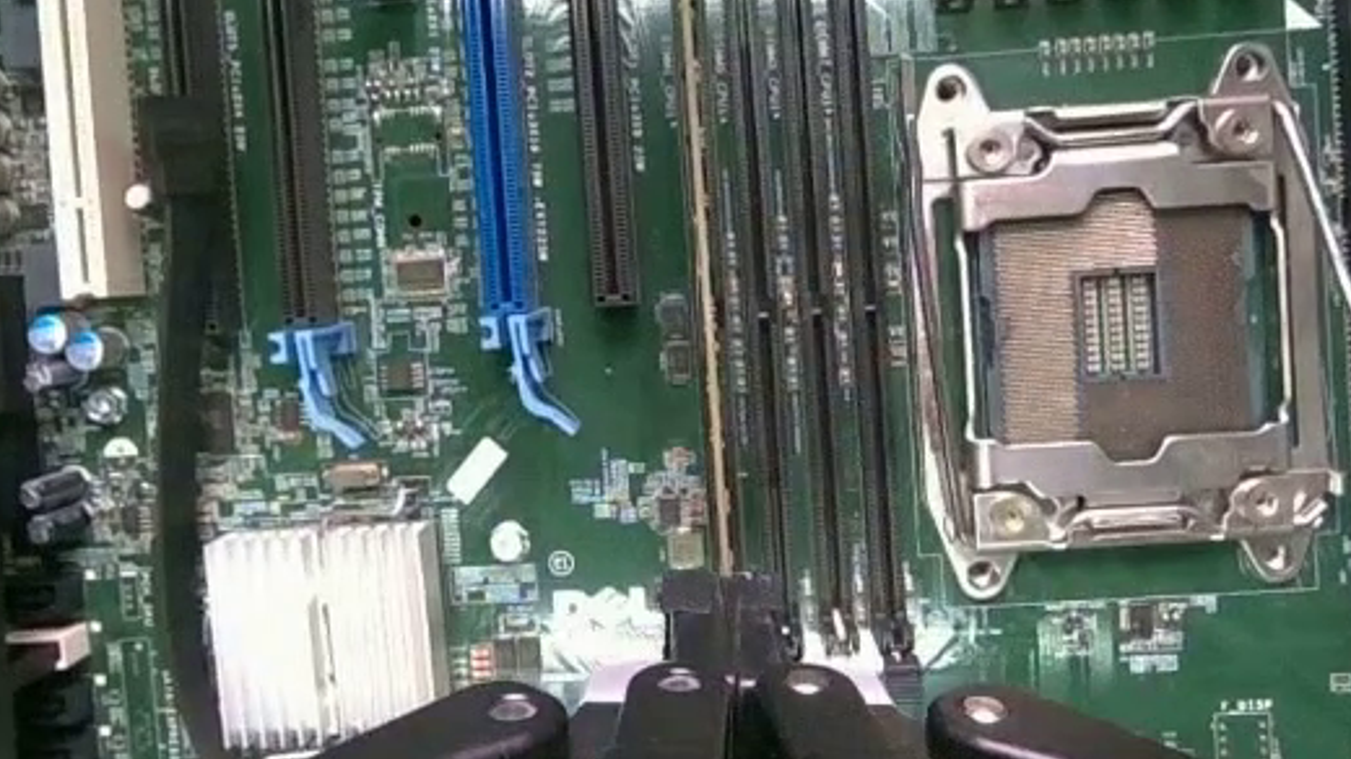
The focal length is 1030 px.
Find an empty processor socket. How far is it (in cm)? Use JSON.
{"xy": [1118, 310], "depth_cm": 19.5}
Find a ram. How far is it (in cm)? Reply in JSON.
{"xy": [702, 232], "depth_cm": 20.0}
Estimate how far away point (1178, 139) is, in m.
0.192
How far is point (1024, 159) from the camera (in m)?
0.195
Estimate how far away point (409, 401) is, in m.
0.207
